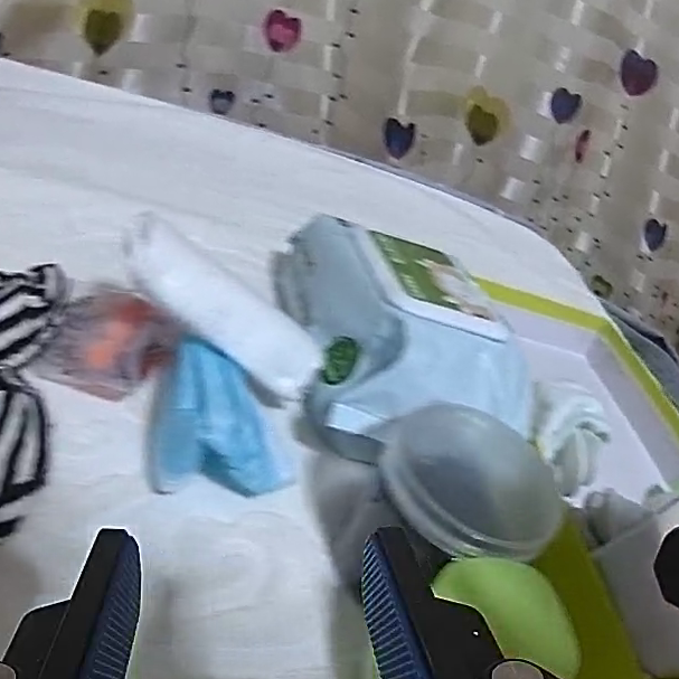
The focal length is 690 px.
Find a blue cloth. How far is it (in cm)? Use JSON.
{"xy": [208, 421], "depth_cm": 23.9}
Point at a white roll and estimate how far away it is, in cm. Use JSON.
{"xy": [224, 310], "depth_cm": 26.8}
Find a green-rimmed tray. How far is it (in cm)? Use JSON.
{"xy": [612, 616], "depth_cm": 22.6}
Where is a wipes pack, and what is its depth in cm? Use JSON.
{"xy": [403, 327], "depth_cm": 27.4}
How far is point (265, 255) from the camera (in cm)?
42.2
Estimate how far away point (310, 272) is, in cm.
34.7
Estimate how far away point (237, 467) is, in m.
0.249
